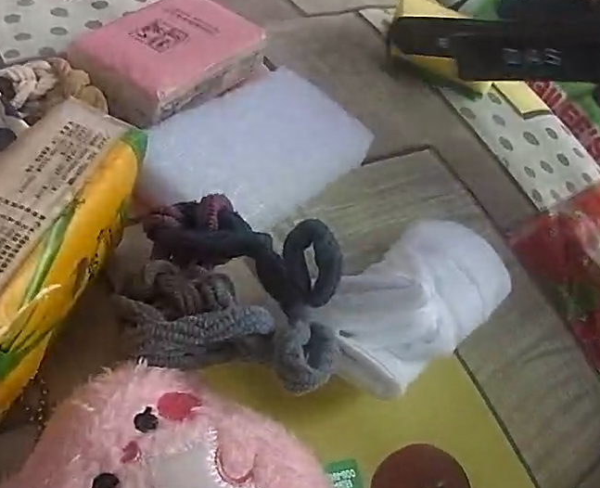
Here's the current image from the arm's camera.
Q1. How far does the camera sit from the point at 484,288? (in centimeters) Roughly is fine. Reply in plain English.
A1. The range from the camera to the point at 484,288 is 18 centimeters.

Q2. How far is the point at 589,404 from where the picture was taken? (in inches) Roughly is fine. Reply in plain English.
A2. Seen from the camera, the point at 589,404 lies at a depth of 8 inches.

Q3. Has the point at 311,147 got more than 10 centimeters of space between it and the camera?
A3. yes

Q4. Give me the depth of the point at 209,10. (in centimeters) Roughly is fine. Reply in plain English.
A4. From where the picture was taken, the point at 209,10 is about 24 centimeters away.

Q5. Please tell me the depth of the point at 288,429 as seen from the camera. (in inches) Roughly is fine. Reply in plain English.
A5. The range from the camera to the point at 288,429 is 6 inches.

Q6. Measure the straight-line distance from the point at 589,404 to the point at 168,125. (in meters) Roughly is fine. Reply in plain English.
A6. The distance separating the point at 589,404 and the point at 168,125 is roughly 0.20 meters.

